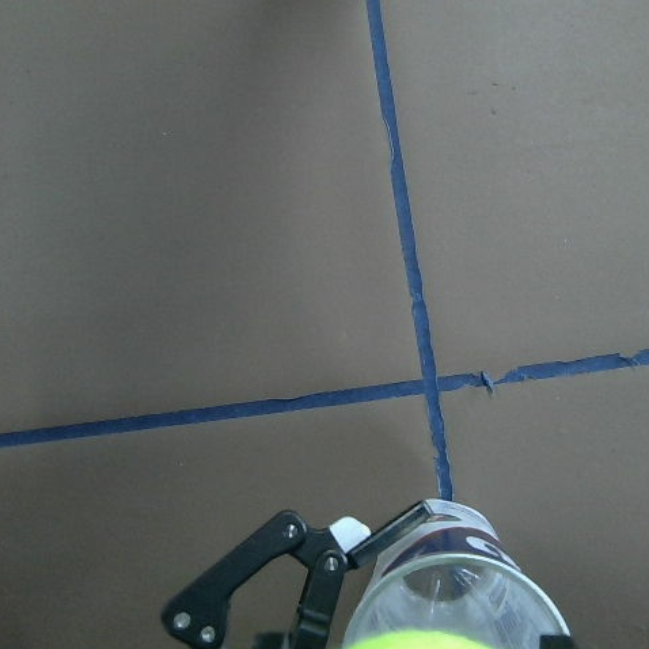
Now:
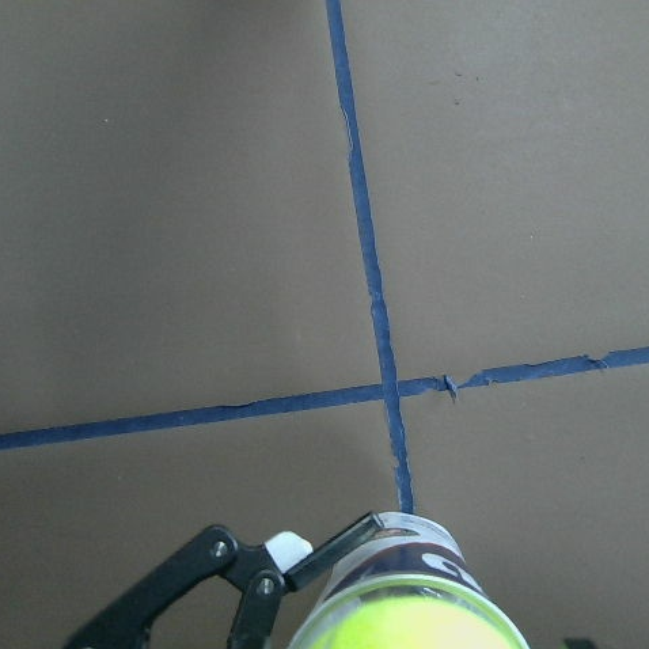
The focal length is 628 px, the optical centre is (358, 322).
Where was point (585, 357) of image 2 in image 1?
[617, 355]
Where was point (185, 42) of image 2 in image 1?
[236, 58]
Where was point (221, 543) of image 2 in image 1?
[292, 526]
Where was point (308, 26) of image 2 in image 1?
[352, 40]
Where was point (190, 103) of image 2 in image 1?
[242, 116]
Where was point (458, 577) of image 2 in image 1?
[499, 558]
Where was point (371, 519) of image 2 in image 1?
[422, 506]
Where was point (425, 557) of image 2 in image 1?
[469, 540]
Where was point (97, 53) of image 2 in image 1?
[154, 70]
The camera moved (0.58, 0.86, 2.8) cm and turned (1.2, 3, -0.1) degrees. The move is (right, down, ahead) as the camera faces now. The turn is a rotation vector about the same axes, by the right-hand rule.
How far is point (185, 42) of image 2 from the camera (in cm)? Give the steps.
In image 1: (236, 58)
Lens distortion: small
Without the rotation = (236, 58) rotated by (-1.2, -3, 0.1) degrees = (203, 70)
Shift in y = 70 - 42 = 28 px
Pixels from centre = 70 - 322 = -252 px
Depth = (focal length × move down - pixels from centre × move ahead) / shift = (628 × 0.86 - (-252) × 2.8) / 28 = (540.08 - (-705.6)) / 28 = 1245.68 / 28 = 44.5 cm
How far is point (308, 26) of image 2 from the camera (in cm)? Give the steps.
In image 1: (352, 40)
Lens distortion: small
Without the rotation = (352, 40) rotated by (-1.2, -3, 0.1) degrees = (320, 55)
Shift in y = 55 - 26 = 29 px
Pixels from centre = 55 - 322 = -267 px
Depth = (focal length × move down - pixels from centre × move ahead) / shift = (628 × 0.86 - (-267) × 2.8) / 29 = (540.08 - (-747.6)) / 29 = 1287.68 / 29 = 44.4 cm
